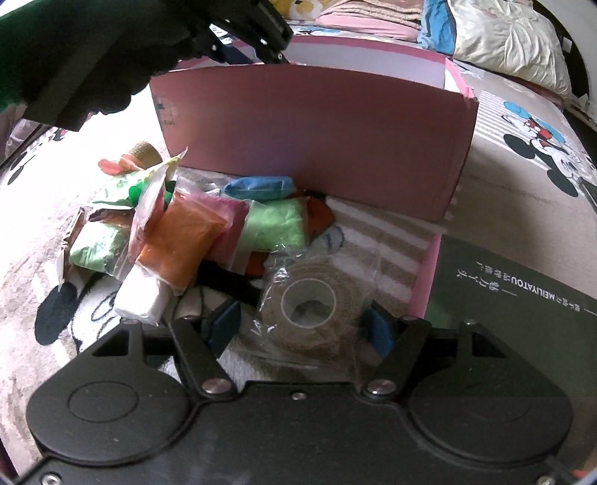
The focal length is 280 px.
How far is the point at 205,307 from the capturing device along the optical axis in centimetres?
16.4

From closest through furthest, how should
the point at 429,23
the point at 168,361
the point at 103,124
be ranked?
the point at 168,361
the point at 103,124
the point at 429,23

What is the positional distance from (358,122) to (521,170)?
271mm

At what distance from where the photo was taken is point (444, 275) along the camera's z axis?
13.8cm

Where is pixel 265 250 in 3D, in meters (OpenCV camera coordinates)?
(-0.023, 0.007, 0.179)

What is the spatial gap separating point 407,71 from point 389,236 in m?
0.237

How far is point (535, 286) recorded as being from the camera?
0.127 metres

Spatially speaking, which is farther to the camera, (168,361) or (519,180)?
(519,180)

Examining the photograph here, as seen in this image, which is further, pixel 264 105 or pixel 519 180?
pixel 519 180

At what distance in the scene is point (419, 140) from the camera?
0.537 ft

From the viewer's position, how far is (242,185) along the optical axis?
199mm

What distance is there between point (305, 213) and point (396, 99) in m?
0.103

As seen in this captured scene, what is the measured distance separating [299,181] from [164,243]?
12.3cm

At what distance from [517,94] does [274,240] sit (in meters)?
0.885

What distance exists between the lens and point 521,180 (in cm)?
25.5

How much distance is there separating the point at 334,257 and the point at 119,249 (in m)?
0.162

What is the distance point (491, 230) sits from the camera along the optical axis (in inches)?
8.01

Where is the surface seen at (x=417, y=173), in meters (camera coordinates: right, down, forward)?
(0.084, -0.048, 0.183)

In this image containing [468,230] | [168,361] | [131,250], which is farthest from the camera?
[468,230]

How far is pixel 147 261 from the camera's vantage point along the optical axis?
0.492 feet

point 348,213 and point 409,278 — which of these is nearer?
point 409,278

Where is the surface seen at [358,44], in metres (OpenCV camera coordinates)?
(0.074, -0.248, 0.282)

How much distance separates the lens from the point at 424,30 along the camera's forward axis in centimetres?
78.7
